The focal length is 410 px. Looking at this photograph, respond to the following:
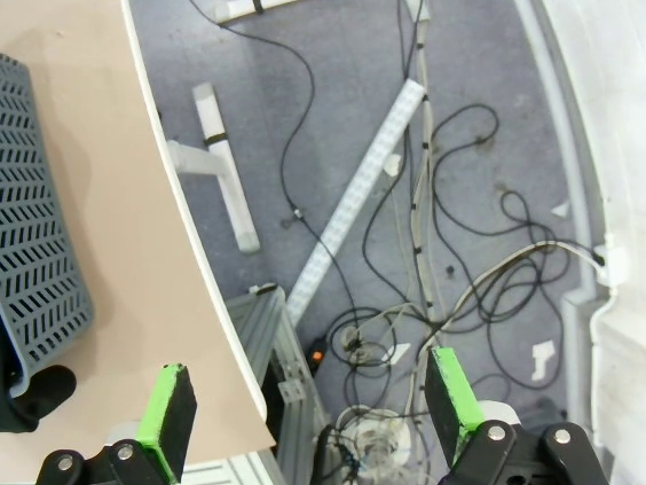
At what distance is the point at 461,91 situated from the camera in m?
1.166

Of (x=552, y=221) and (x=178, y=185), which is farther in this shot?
(x=552, y=221)

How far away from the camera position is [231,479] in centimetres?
53.6

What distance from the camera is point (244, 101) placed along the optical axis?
3.866ft

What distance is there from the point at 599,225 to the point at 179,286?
1311 millimetres

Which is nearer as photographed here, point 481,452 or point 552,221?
point 481,452

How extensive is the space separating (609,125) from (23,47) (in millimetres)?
1325

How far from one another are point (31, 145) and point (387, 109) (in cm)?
102.8

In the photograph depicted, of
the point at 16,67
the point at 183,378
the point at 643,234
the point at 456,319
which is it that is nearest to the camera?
the point at 183,378

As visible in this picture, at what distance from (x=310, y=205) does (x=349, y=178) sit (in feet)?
0.458

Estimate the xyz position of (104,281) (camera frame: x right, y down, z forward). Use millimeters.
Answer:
(-201, 34, 348)

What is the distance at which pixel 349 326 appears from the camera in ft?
4.171

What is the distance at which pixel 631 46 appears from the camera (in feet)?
2.525

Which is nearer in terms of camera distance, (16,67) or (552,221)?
(16,67)

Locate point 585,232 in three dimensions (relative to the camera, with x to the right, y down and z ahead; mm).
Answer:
(876, -43, 1202)

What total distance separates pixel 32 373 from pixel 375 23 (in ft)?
4.038

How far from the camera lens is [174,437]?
107 mm

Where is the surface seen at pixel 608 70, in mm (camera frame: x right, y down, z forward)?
(790, -490, 898)

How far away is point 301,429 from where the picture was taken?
85.3 centimetres

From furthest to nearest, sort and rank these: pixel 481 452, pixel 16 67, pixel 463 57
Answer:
pixel 463 57, pixel 16 67, pixel 481 452

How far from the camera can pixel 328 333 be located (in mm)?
1275

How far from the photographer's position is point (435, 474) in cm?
135.0

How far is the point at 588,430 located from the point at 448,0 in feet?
5.245
